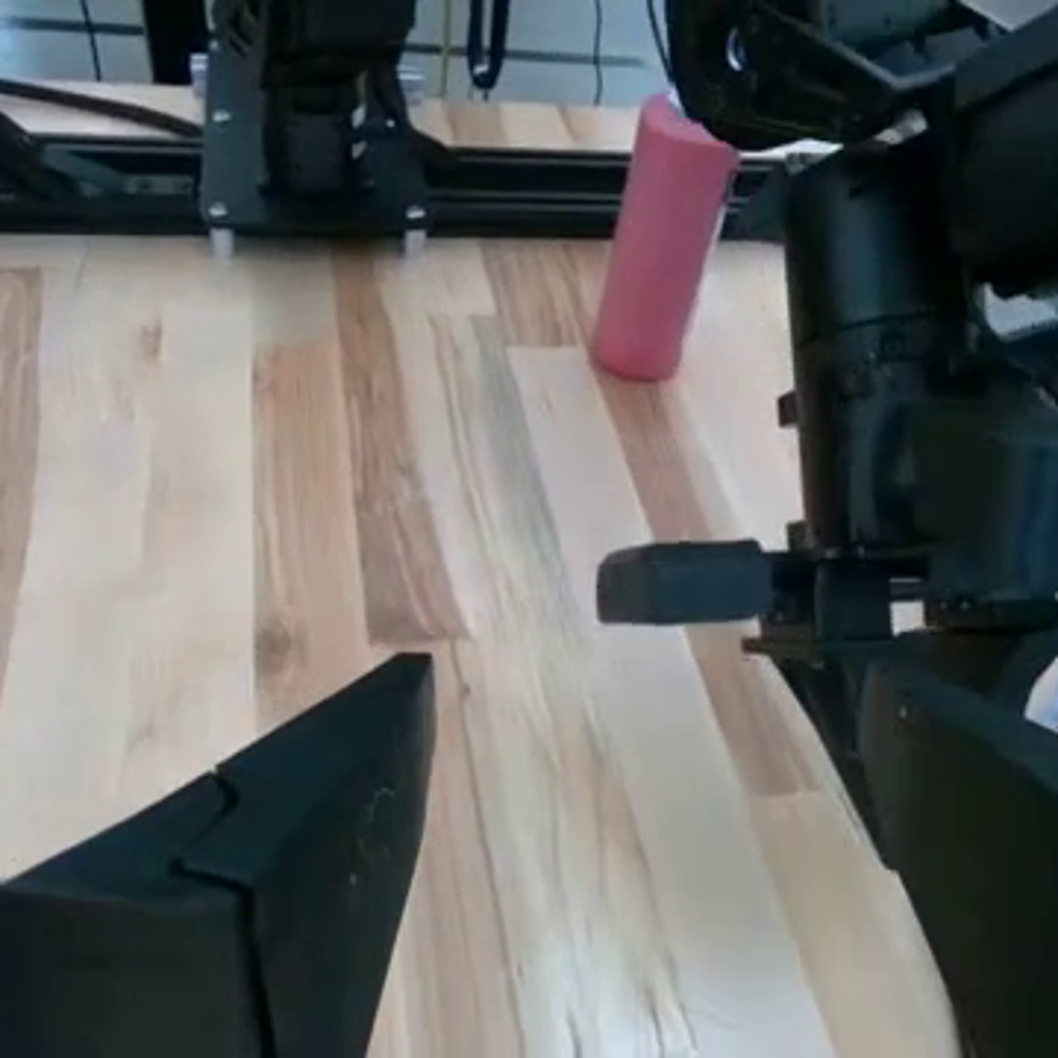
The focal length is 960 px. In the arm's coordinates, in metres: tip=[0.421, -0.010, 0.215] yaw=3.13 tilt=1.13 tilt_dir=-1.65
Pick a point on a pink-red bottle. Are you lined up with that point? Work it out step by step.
Pink-red bottle: pixel (683, 171)
Going straight down, the gripper lands: below the picture
Error right in the picture: about 0.056 m
Error up in the picture: about 0.350 m
Picture right, in the arm's axes = (cos(yaw), sin(yaw)) = (cos(3.13), sin(3.13)) = (-1.000, 0.012)
Picture up, in the arm's axes = (-sin(yaw), cos(yaw)) = (-0.012, -1.000)
Move = error right * picture right + error up * picture up = 0.056 * (-1.000, 0.012) + 0.350 * (-0.012, -1.000) = (-0.060, -0.349) m
Goal = tip + move = (0.421, -0.010) + (-0.060, -0.349) = (0.361, -0.359) m
Distance to move = sqrt((-0.060)^2 + (-0.349)^2) = 0.354 m
Lined up (within 0.02 m)? 0.354 >= 0.02, so no
